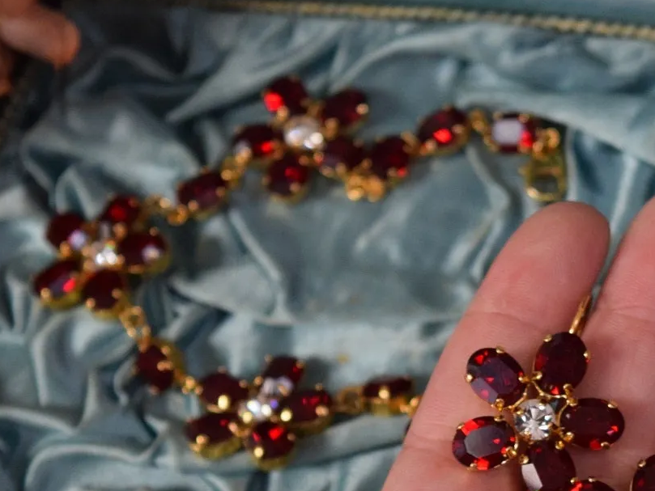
The breadth of the red gemstone cluster located at (535, 415) is about 2.9 cm.
